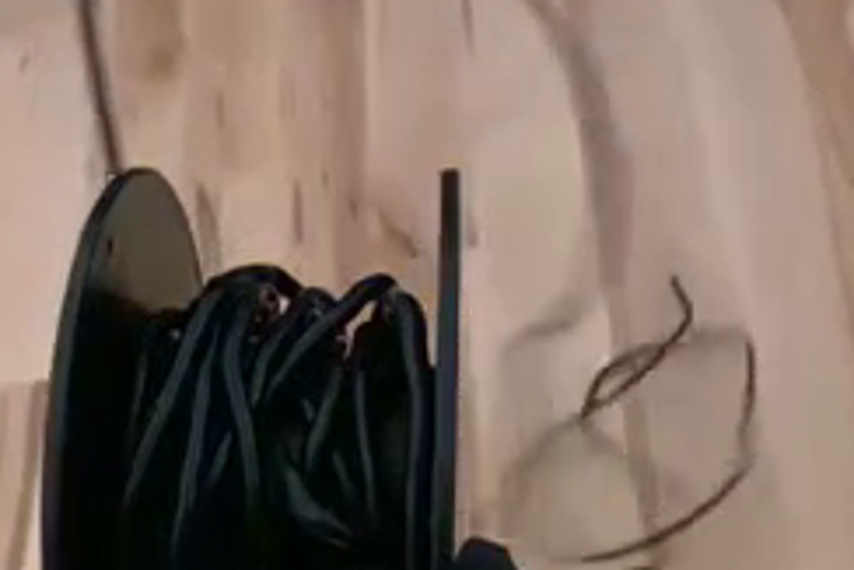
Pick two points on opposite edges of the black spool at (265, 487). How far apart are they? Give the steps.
Actual size ≈ 3.9 cm
Opposite edges: (43, 487), (428, 487)
Apparent size = 428 − 43 = 385 px
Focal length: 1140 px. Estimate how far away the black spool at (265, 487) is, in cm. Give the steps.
Depth = focal length × actual size / apparent size = 1140 × 3.9 / 385 = 11.5 cm
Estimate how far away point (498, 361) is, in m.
0.408
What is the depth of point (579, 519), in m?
0.366
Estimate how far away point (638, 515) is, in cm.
36.1
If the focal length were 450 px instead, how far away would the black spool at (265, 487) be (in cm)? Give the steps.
Depth = focal length × actual size / apparent size = 450 × 3.9 / 385 = 4.6 cm
